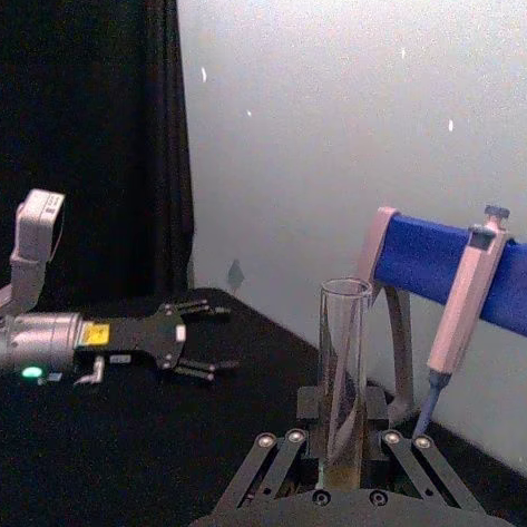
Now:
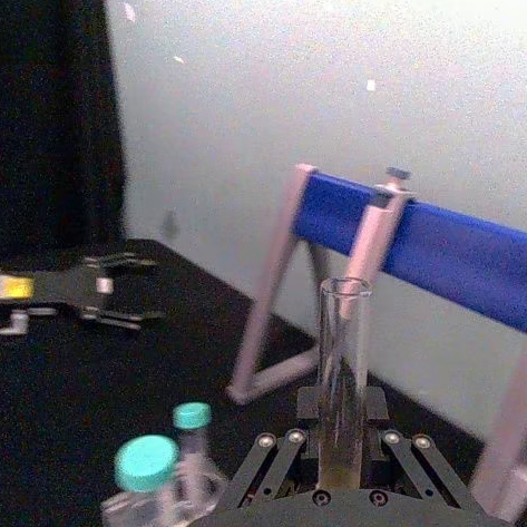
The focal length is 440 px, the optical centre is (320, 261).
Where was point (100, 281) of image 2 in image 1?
[177, 329]
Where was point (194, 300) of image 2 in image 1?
[262, 350]
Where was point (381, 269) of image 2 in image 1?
[479, 315]
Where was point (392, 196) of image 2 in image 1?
[490, 236]
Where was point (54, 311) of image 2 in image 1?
[130, 359]
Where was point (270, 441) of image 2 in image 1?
on the gripper
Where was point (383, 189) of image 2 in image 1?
[480, 229]
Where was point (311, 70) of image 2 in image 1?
[384, 116]
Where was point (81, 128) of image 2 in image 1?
[155, 184]
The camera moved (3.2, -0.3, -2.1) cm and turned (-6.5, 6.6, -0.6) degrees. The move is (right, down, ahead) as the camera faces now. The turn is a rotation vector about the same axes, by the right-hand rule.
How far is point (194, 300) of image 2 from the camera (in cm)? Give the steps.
Same point in image 1: (262, 350)
Lens distortion: small
Without the rotation = (262, 350) rotated by (6.5, -6.6, 0.6) degrees = (210, 299)
Disparity in x = 210 - 194 = 16 px
Pixels from centre = 210 - 320 = -110 px
Depth = (focal length · move right - pixels from centre · move ahead) / disparity = (440 · 3.2 - (-110) · (-2.1)) / 16 = (1408 - 231) / 16 = 1177 / 16 = 73.6 cm
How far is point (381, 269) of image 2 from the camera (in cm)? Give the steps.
Same point in image 1: (479, 315)
Lens distortion: small
Without the rotation = (479, 315) rotated by (6.5, -6.6, 0.6) degrees = (422, 265)
Disparity in x = 422 - 381 = 41 px
Pixels from centre = 422 - 320 = 102 px
Depth = (focal length · move right - pixels from centre · move ahead) / disparity = (440 · 3.2 - 102 · (-2.1)) / 41 = (1408 - (-214.2)) / 41 = 1622.2 / 41 = 39.6 cm
